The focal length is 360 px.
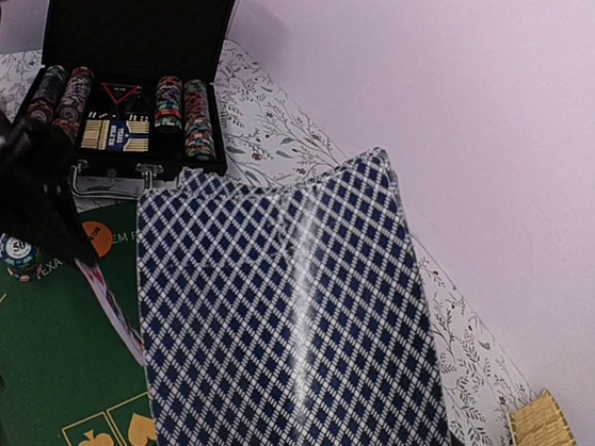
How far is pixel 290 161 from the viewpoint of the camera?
0.568 metres

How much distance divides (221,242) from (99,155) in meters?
0.389

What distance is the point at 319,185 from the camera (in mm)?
84

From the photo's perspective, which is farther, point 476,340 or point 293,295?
point 476,340

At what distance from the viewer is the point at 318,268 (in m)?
0.074

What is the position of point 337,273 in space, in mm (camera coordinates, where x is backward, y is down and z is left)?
(-74, 10, -8)

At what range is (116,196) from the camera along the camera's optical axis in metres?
0.398

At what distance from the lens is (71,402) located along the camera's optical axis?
24.6 cm

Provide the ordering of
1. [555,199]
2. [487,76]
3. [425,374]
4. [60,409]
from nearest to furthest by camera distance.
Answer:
[425,374] < [60,409] < [555,199] < [487,76]

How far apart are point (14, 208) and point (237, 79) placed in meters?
0.559

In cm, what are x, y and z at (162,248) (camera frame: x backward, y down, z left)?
(-7.2, 0.5, 2.8)

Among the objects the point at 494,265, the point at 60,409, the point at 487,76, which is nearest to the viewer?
the point at 60,409

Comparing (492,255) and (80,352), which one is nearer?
(80,352)

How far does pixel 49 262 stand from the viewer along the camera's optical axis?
313mm

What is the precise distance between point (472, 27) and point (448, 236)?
1.029ft

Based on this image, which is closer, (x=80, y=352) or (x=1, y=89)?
(x=80, y=352)

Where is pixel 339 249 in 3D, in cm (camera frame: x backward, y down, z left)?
(-7.6, 0.6, -0.9)

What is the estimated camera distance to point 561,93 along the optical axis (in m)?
0.347

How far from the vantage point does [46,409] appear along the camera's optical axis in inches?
9.10

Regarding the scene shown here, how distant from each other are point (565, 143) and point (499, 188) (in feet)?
0.378

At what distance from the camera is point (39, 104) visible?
381 millimetres

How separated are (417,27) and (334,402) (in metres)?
0.546

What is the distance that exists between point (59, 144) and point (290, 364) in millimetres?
252
